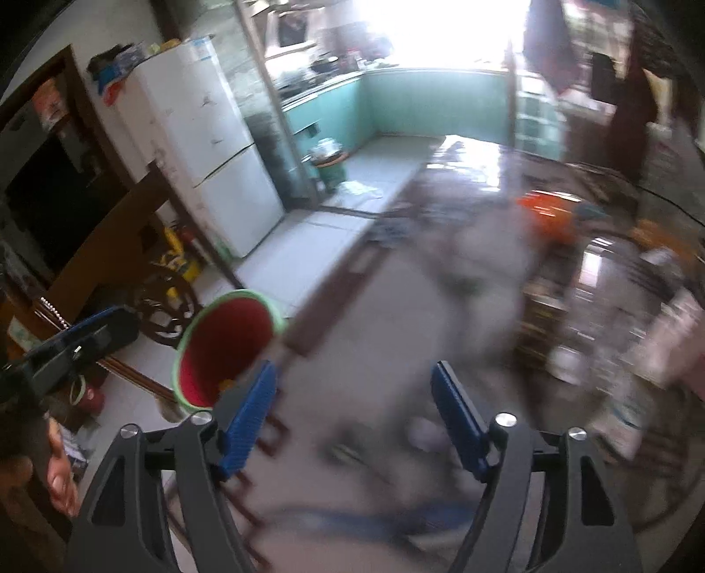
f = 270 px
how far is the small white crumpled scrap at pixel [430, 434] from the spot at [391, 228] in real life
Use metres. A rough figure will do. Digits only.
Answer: 0.28
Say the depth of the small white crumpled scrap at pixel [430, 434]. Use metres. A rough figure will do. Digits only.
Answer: 0.21
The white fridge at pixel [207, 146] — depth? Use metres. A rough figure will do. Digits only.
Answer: 1.16
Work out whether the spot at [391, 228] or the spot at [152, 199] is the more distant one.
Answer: spot at [152, 199]
